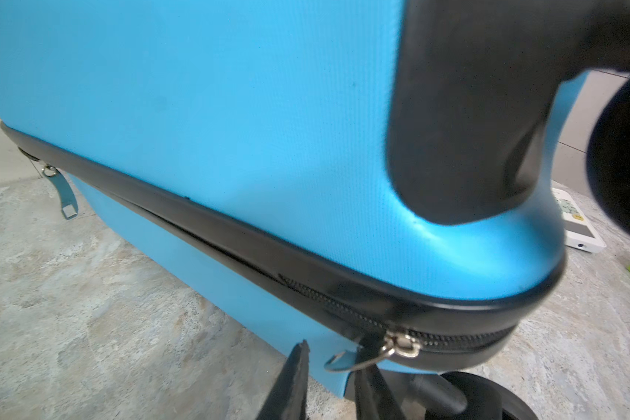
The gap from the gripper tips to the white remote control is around 42.9 centimeters.
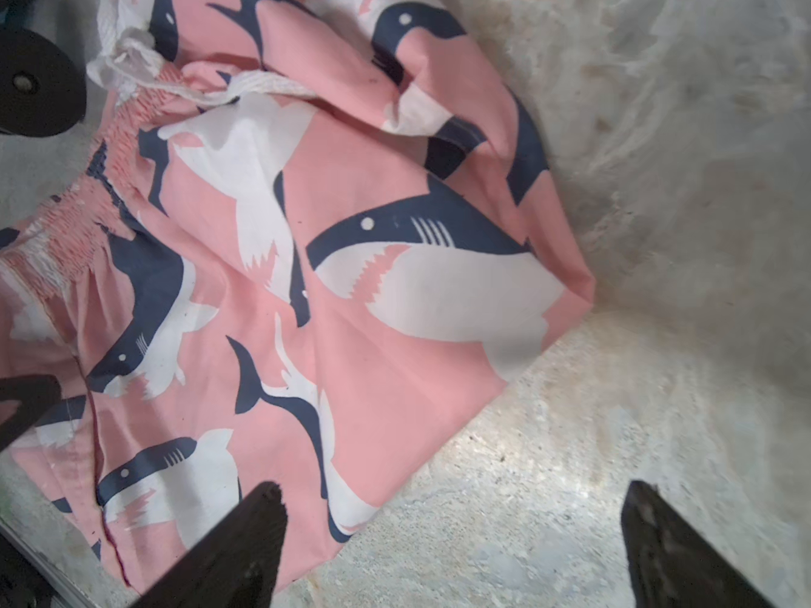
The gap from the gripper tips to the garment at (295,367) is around 12.3 centimeters.
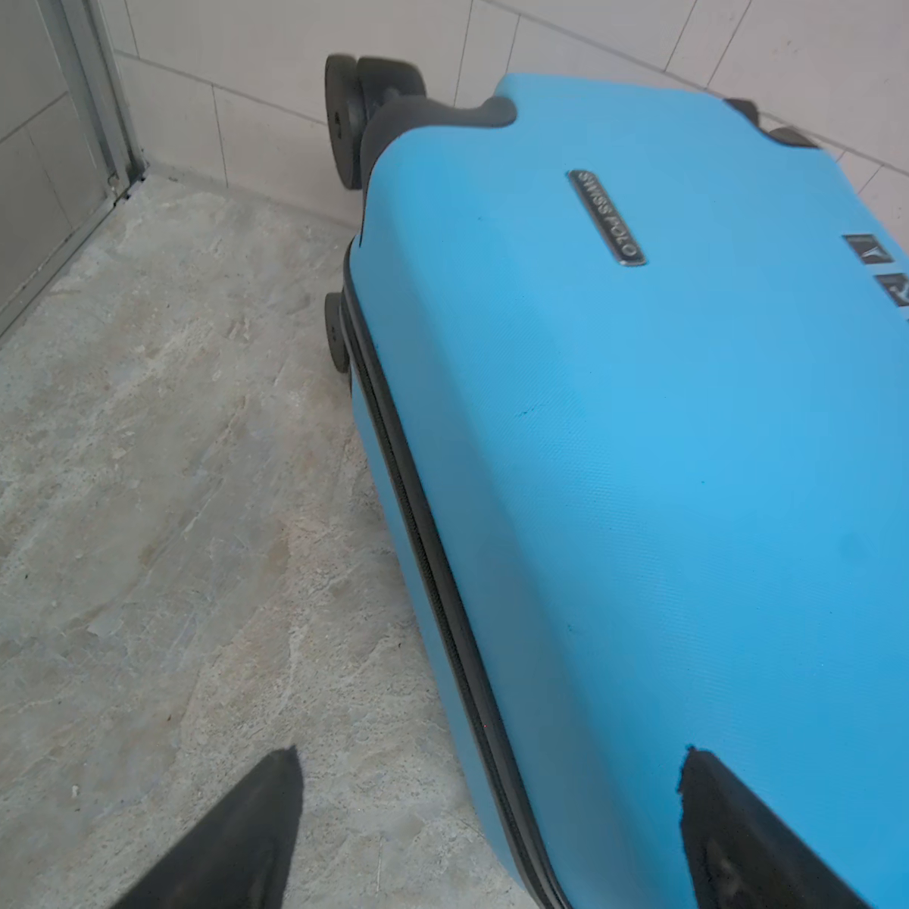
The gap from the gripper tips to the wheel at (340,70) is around 29.7 centimeters.
